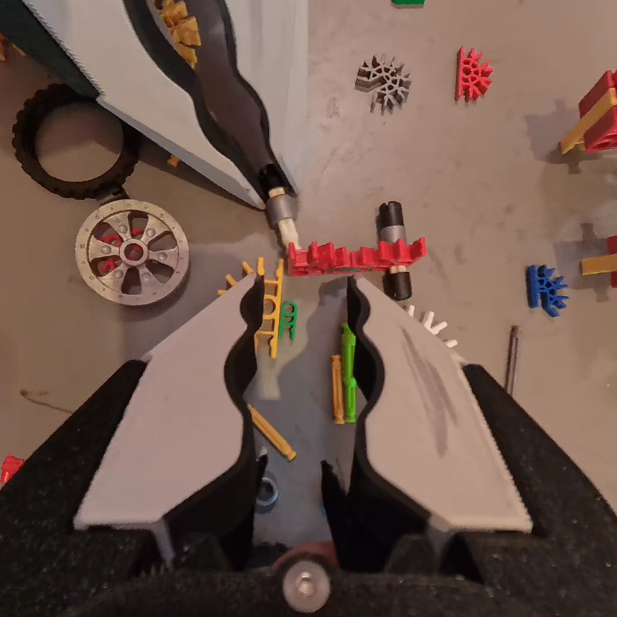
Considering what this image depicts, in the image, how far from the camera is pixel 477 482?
6.8cm

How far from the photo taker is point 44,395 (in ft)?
0.487

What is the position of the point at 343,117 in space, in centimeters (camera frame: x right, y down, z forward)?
(1.5, -7.9, 17.4)

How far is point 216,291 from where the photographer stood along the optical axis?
0.523 ft

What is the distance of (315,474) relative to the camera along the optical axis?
151 mm

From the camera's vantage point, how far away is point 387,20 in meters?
0.182

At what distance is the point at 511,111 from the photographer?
0.590 ft

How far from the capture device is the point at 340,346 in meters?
0.159

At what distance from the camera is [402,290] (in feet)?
0.512

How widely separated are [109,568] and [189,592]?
0.014 m

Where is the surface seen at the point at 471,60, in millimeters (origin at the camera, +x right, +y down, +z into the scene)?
(69, -104, 177)

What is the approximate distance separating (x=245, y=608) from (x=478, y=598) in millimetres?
28

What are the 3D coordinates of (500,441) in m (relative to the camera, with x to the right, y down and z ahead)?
(0.035, 0.025, 0.075)

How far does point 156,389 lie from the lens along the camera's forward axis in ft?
0.282
